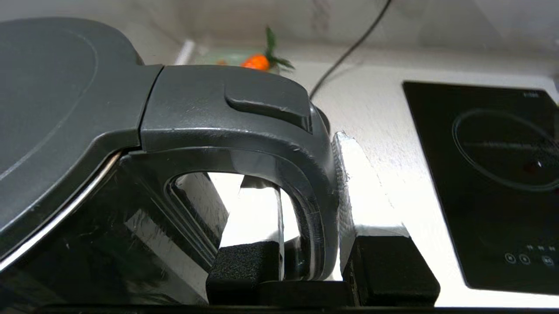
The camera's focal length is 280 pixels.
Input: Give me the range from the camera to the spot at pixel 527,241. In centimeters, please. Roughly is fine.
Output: About 39 cm.
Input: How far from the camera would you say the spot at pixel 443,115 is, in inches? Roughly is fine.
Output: The spot at pixel 443,115 sits about 22 in away.
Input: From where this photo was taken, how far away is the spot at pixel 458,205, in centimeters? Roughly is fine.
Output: 43 cm from the camera.
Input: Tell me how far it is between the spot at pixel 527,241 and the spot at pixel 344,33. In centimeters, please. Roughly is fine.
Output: About 49 cm, straight-line.
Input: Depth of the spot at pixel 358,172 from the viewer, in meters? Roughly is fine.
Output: About 0.10 m.
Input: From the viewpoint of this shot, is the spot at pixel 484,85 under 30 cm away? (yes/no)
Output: No
